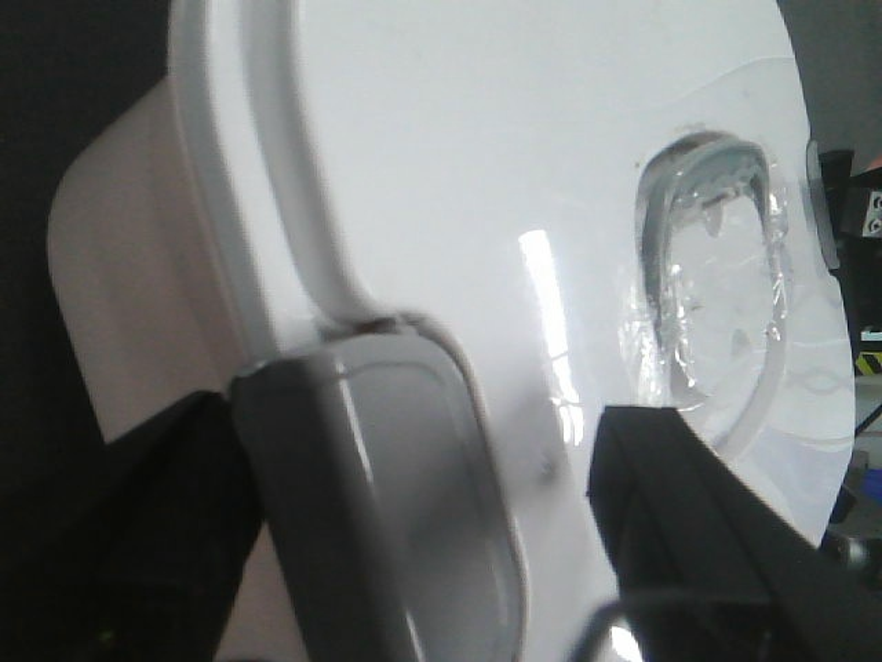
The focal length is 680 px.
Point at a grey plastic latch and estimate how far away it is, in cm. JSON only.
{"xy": [360, 430], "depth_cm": 9.2}
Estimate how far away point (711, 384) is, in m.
0.196
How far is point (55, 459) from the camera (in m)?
0.207
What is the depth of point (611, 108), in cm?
16.5
